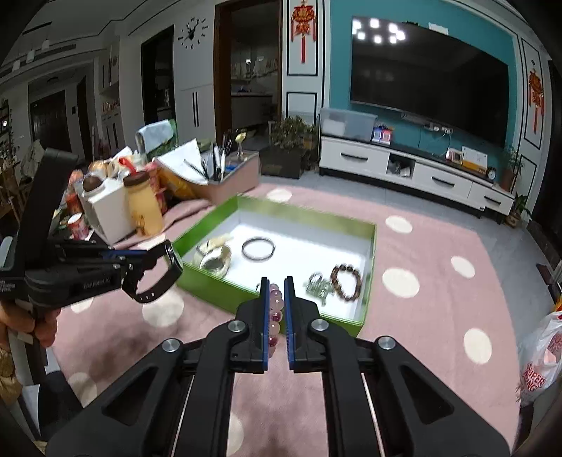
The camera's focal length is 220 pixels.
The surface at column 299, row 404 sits 7 inches from the camera.
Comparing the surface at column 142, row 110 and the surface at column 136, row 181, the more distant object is the surface at column 142, row 110.
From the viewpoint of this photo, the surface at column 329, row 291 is 12 inches away.
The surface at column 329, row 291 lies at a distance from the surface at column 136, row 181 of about 16 inches.
